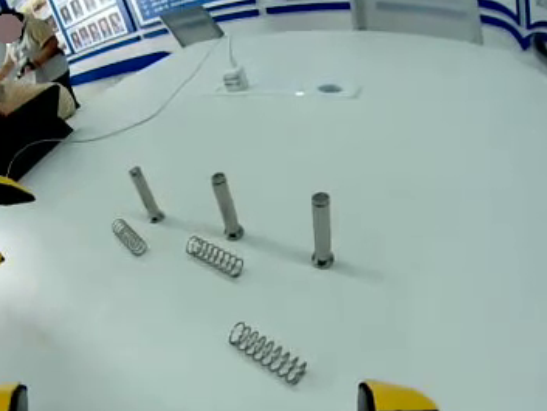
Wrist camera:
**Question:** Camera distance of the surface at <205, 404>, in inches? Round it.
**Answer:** In camera coordinates, the surface at <205, 404> has a depth of 6 inches.

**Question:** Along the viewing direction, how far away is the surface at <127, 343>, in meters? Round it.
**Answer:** The depth of the surface at <127, 343> is 0.20 meters.

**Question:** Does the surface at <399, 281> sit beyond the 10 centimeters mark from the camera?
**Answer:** Yes

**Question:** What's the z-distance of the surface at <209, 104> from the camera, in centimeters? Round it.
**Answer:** From the viewpoint of this photo, the surface at <209, 104> is 53 centimeters away.

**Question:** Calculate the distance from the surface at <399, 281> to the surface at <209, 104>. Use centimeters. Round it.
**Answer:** The estimated distance from the surface at <209, 104> to the surface at <399, 281> is 43 centimeters.

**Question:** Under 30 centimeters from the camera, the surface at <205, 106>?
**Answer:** No

